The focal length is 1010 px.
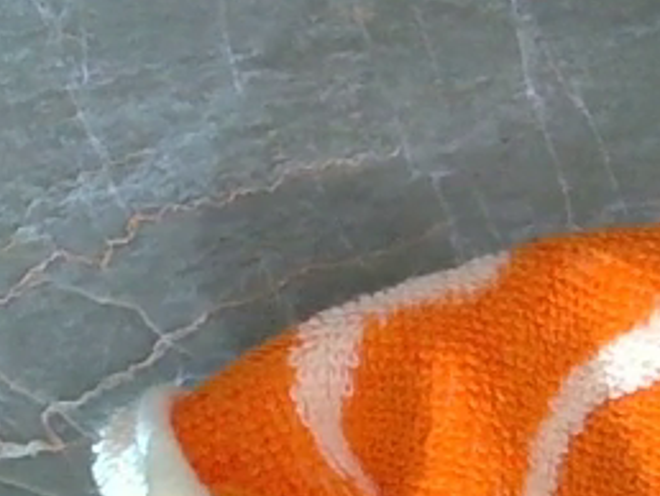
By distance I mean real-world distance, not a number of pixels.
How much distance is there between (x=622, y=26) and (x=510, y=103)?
0.67 inches

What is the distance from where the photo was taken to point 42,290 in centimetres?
13.0

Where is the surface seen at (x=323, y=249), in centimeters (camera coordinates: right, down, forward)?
(-0.1, 0.0, 13.2)

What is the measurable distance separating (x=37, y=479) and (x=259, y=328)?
3.6 centimetres

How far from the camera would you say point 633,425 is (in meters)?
0.122

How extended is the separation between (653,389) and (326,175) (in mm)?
46

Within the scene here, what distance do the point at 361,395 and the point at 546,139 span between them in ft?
0.133

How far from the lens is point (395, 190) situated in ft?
0.433

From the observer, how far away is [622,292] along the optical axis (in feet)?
0.398

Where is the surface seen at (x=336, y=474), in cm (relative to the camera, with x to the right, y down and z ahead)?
(0.0, 2.7, 12.1)

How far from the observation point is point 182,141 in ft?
0.430

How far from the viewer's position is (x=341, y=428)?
0.399 feet

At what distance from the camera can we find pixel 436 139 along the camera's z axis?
0.434 feet

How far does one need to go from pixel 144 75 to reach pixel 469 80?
4.2 centimetres

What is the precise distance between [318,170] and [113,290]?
0.031 meters

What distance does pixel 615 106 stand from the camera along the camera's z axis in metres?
0.133

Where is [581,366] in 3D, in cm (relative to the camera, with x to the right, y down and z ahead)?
(2.9, 1.4, 12.2)

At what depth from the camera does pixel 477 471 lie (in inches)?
4.79
